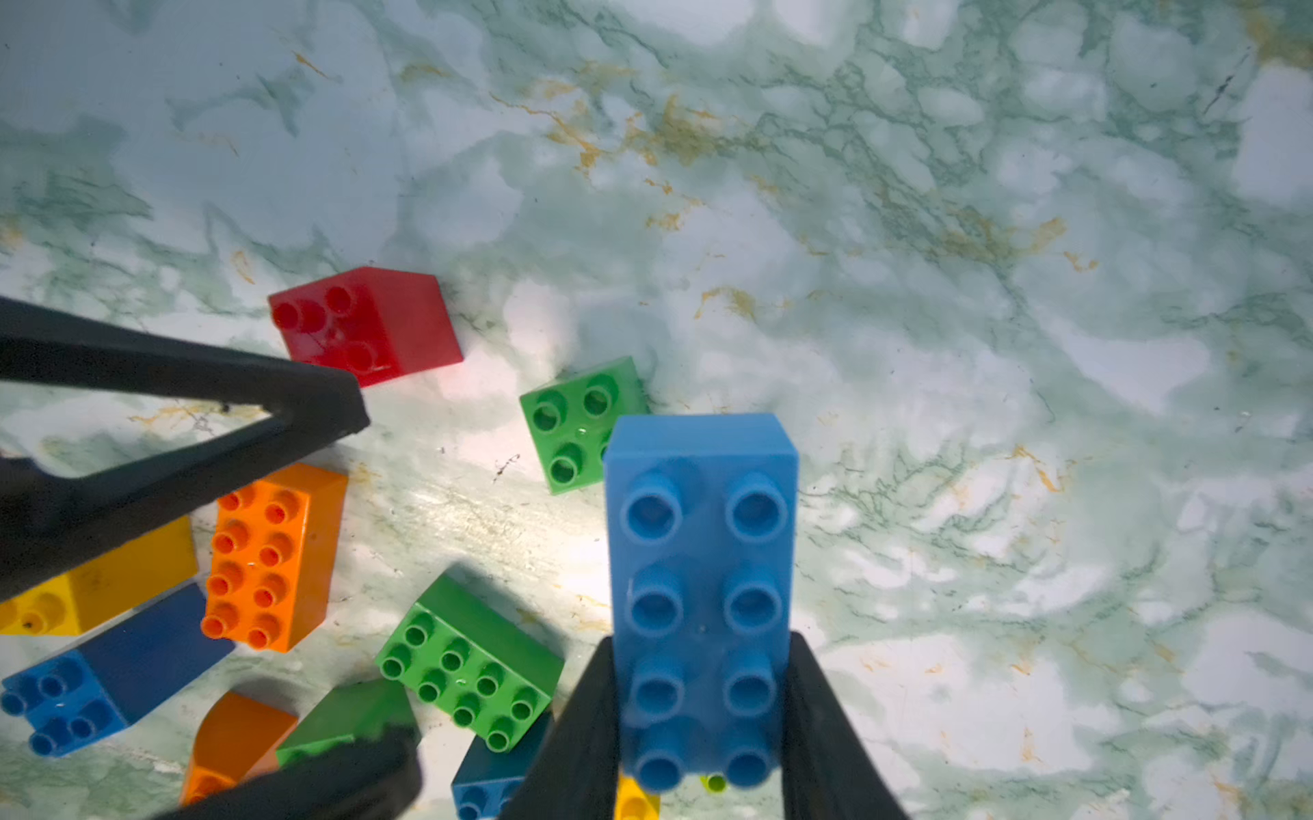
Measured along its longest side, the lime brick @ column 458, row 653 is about 2.4 in.
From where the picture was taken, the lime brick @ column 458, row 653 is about 6.8 in away.
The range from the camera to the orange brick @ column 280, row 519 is 6.5 in.
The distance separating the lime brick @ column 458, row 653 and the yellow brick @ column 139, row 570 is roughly 4.8 in.
